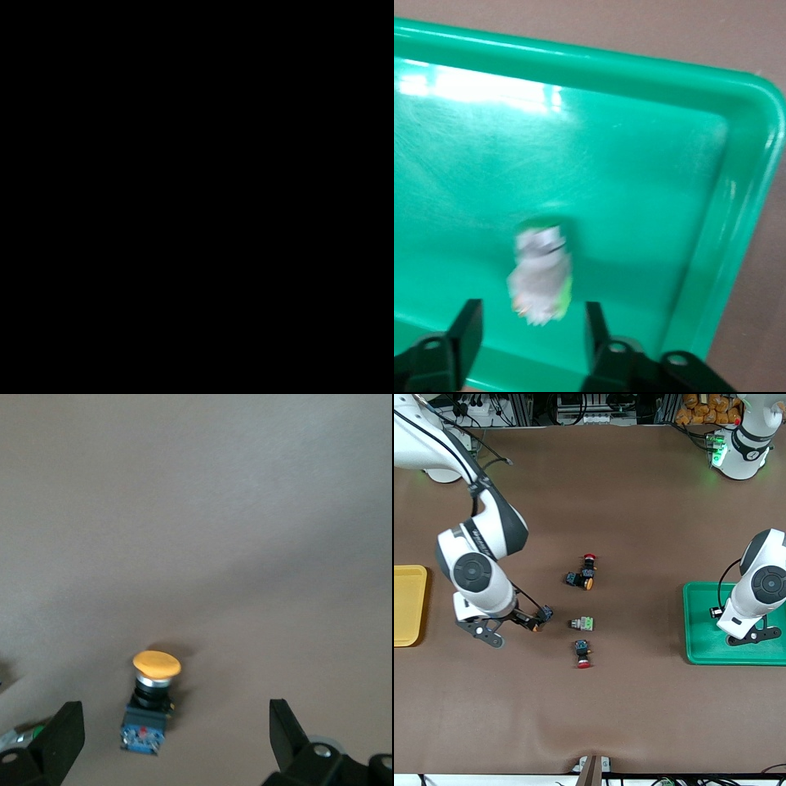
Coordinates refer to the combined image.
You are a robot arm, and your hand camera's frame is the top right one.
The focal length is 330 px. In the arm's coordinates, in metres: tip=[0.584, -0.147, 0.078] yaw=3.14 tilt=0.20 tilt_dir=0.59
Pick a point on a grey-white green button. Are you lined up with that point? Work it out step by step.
Grey-white green button: at (543, 276)
Spot straight below the gripper: (551, 285)
Gap right in the picture ≈ -0.005 m
Gap up in the picture ≈ 0.005 m
Picture right, in the arm's axes = (cos(yaw), sin(yaw)) = (cos(3.14), sin(3.14)) = (-1.000, 0.002)
Picture up, in the arm's axes = (-sin(yaw), cos(yaw)) = (-0.002, -1.000)
Move = gap right × picture right + gap up × picture up = -0.005 × (-1.000, 0.002) + 0.005 × (-0.002, -1.000) = (0.005, -0.005) m
New position = tip + move = (0.584, -0.147) + (0.005, -0.005) = (0.589, -0.152) m
Distance to move = √(0.005² + (-0.005)²) = 0.007 m
Lined up (within 0.02 m)? 0.007 < 0.02, so yes
